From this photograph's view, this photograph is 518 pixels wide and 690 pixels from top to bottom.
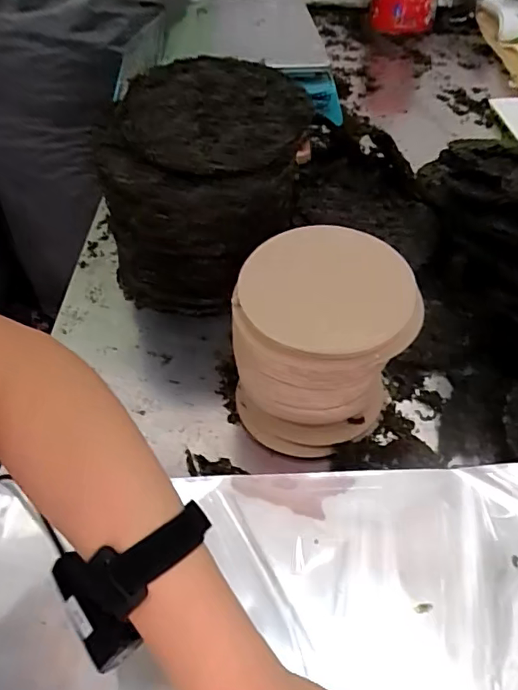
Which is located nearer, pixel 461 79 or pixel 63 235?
pixel 461 79

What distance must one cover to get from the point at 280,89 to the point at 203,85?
0.085m

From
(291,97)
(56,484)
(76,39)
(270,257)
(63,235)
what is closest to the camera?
(56,484)

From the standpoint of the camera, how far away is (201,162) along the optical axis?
502 millimetres

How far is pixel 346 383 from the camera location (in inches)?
16.21

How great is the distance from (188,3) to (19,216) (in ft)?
2.456

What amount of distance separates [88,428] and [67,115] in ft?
3.533

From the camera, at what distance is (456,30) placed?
52.97 inches

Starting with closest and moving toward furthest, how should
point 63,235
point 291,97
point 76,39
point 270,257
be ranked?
point 270,257 < point 291,97 < point 76,39 < point 63,235

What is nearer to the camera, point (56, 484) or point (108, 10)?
point (56, 484)

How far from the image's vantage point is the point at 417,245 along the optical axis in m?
0.691

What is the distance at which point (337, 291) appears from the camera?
1.639ft

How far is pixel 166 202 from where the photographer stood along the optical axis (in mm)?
491

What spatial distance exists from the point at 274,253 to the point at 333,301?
7.7 cm

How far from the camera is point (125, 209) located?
0.522 m

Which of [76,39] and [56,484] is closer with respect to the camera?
[56,484]

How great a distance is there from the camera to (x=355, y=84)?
108.5 centimetres

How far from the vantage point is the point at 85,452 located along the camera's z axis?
0.277 metres

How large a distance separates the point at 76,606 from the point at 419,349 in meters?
0.408

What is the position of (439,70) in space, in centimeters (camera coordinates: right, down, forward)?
(39.6, -60.3, 114.6)

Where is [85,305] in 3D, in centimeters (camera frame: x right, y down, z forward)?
(-21.0, -4.8, 63.5)

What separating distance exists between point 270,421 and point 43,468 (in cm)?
26.4

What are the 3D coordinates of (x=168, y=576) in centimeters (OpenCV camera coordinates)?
(-4.9, 12.5, 28.2)
